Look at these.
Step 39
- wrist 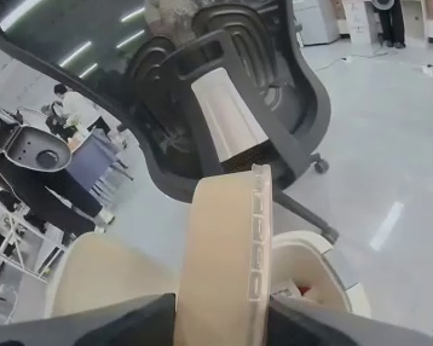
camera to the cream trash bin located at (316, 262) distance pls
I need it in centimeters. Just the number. 25.6
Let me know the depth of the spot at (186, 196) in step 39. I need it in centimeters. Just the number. 45.4
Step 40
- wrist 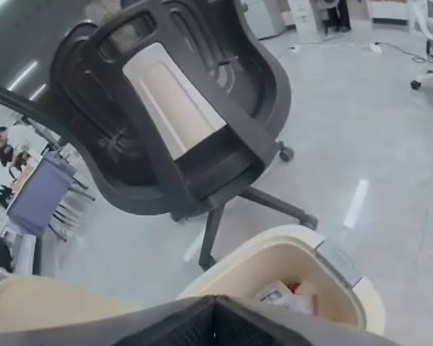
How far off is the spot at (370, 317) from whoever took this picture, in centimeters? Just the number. 11.6
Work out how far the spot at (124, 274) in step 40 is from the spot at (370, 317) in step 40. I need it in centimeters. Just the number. 117.6
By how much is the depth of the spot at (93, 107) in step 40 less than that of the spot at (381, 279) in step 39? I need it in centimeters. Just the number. 11.1
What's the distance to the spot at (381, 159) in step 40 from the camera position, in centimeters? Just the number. 65.3
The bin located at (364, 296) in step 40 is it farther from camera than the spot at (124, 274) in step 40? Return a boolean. False
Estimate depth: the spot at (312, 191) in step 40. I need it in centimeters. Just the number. 70.3
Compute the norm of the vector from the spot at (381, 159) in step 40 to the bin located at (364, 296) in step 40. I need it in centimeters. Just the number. 79.5
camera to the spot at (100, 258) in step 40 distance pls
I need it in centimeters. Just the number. 112.7
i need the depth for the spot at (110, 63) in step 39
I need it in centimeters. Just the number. 30.1
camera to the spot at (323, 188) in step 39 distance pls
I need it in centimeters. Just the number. 78.1
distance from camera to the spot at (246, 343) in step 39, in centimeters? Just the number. 5.9
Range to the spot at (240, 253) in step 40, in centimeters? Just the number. 24.4
